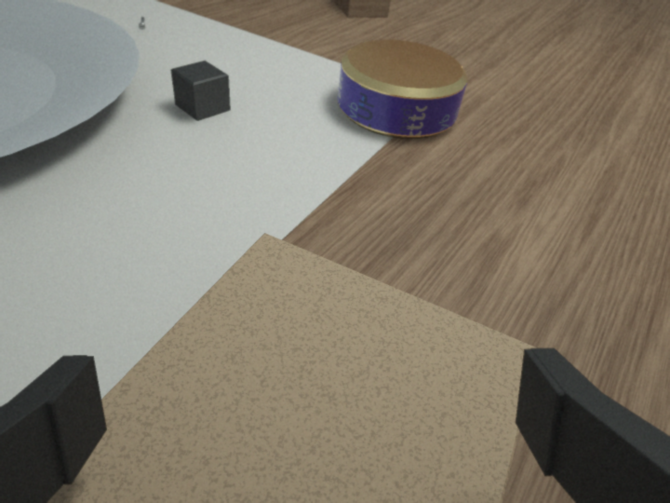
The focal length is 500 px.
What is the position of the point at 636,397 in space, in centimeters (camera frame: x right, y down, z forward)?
(12.0, 5.8, 19.9)

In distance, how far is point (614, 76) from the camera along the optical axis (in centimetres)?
44.3

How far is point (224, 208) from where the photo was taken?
10.22 inches

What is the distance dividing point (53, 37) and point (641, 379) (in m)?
0.423

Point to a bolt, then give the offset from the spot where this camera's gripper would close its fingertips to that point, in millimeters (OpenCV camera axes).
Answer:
[141,23], offset (-154, -225, 283)

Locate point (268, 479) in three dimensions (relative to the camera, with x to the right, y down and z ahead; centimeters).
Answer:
(-1.9, 6.4, 14.2)

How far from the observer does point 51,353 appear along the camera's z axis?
0.617ft

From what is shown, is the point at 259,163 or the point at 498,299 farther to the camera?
the point at 259,163

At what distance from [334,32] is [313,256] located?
1.053ft

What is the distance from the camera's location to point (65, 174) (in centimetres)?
26.7

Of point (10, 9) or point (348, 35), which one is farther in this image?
point (348, 35)

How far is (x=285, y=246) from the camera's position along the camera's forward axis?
212 mm

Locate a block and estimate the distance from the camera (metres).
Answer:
(201, 89), 0.308 metres

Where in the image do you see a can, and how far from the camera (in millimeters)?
(400, 88), 304 millimeters

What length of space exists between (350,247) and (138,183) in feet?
0.393

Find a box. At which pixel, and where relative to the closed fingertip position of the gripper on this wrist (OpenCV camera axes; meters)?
[310,397], offset (-0.002, 0.011, 0.030)

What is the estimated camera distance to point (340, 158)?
0.304m

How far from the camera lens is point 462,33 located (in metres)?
0.486

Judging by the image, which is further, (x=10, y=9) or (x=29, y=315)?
(x=10, y=9)

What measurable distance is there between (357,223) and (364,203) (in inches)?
0.70

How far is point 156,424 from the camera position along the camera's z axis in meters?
0.150
